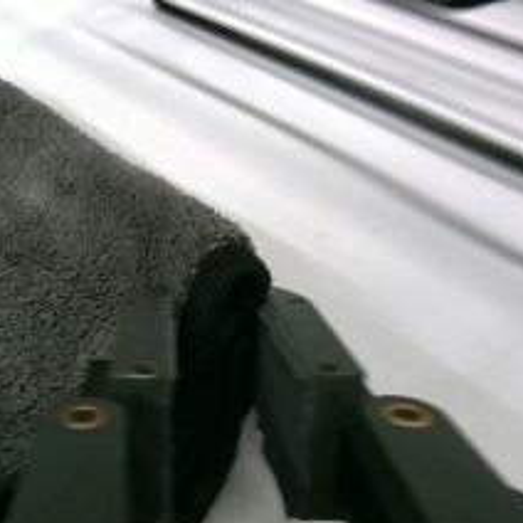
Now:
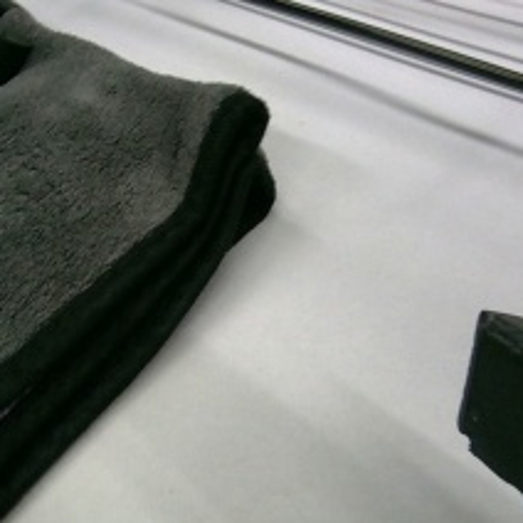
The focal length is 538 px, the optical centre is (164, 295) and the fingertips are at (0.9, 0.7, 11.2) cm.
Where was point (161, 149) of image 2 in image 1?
[136, 300]
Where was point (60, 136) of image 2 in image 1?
out of view
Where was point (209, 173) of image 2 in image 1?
[197, 361]
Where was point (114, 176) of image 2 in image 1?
[73, 337]
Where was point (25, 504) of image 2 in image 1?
out of view
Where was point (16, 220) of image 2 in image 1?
out of view
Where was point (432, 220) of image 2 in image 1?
[508, 408]
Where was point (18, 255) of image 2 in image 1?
out of view
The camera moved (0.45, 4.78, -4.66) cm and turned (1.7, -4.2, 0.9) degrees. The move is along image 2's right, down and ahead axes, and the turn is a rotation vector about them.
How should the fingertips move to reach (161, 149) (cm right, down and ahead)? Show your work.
Match in image 1: (136, 300)
Lens distortion: small
With the camera's turn undone = (136, 300) rotated by (-1.7, 4.2, -0.9) degrees = (176, 316)
Parallax in y = 316 − 149 = 167 px
Pixels from centre = 316 − 295 = 21 px
Depth = (focal length × move down − pixels from centre × move ahead) ÷ parallax = (538 × 4.78 − 21 × (-4.66)) ÷ 167 = (2571.64 − (-97.86)) ÷ 167 = 2669.5 ÷ 167 = 16.0 cm
Right of the camera = (x − centre x) × depth ÷ focal length = (161 − 164) × 16.0 ÷ 538 = -0.1 cm
Down from the camera = (y − centre y) × depth ÷ focal length = (149 − 295) × 16.0 ÷ 538 = -4.3 cm
Offset = (right, down, depth) − fingertips = (-0.1, -4.3, 16.0) − (0.9, 0.7, 11.2) = (-1.0, -5.0, 4.8) cm
Would the fingertips close on that exact spot? no
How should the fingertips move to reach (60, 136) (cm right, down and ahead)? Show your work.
Match in image 1: out of view, so can't triangulate
Estimated depth ≈ 17.7 cm
Right of the camera = (x − centre x) × depth ÷ focal length = (60 − 164) × 17.7 ÷ 538 = -3.4 cm
Down from the camera = (y − centre y) × depth ÷ focal length = (136 − 295) × 17.7 ÷ 538 = -5.2 cm
Offset = (right, down, depth) − fingertips = (-3.4, -5.2, 17.7) − (0.9, 0.7, 11.2) = (-4.3, -5.9, 6.5) cm
Would the fingertips close on that exact spot? no
